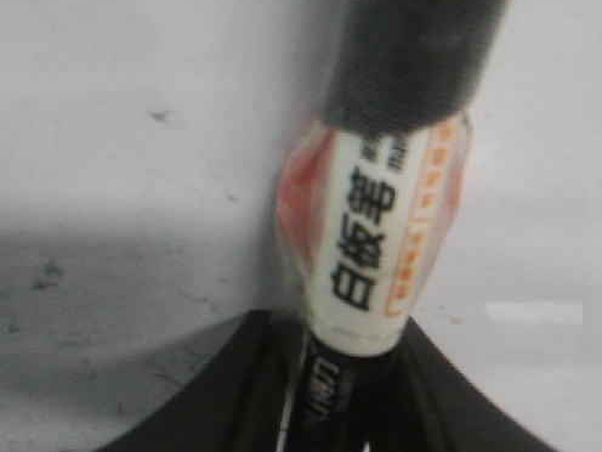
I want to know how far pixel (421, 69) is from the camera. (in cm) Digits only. 6.9
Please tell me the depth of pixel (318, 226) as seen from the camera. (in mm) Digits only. 85
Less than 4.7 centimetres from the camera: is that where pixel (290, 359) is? no
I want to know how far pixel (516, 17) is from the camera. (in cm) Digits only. 9.0
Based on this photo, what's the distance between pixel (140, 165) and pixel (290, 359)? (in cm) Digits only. 4.6
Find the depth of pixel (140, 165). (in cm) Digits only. 10.4
